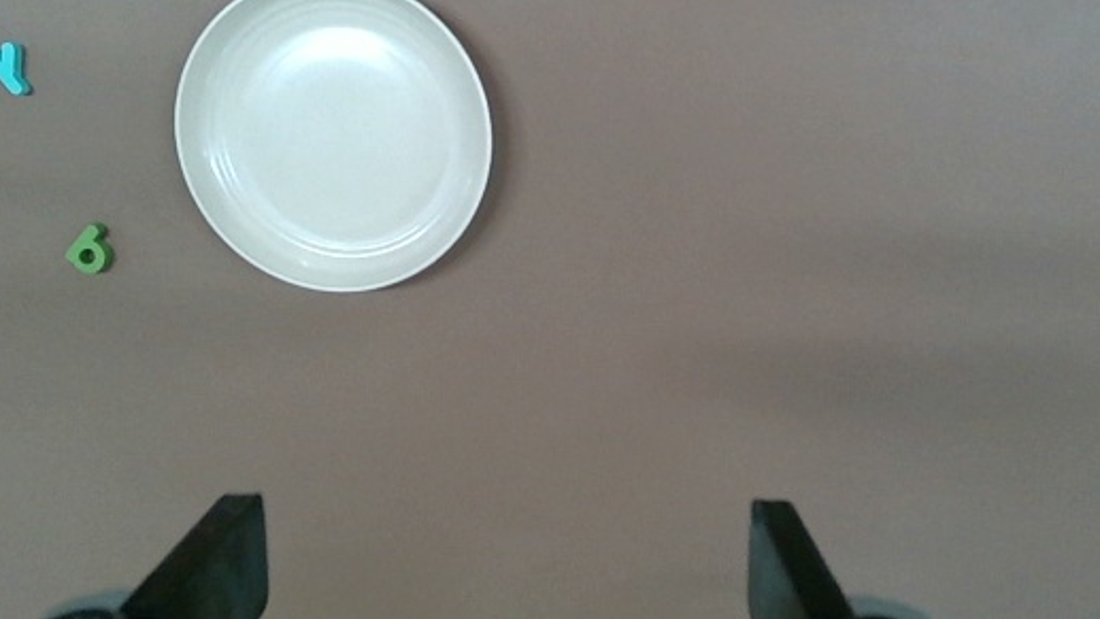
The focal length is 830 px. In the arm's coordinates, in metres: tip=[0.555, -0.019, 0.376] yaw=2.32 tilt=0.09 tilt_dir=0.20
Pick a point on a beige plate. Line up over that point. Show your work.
Beige plate: at (332, 132)
Spot straight below the gripper: (573, 198)
Offset right in the picture ≈ -0.154 m
Offset up in the picture ≈ 0.045 m
Picture right, in the arm's axes = (cos(yaw), sin(yaw)) = (cos(2.32), sin(2.32)) = (-0.681, 0.732)
Picture up, in the arm's axes = (-sin(yaw), cos(yaw)) = (-0.732, -0.681)
Move = offset right × picture right + offset up × picture up = -0.154 × (-0.681, 0.732) + 0.045 × (-0.732, -0.681) = (0.072, -0.143) m
Target = tip + move = (0.555, -0.019) + (0.072, -0.143) = (0.627, -0.162) m
Length of the move = √(0.072² + (-0.143)²) = 0.160 m
Lined up before moving (within 0.02 m)? 0.160 ≥ 0.02, so no
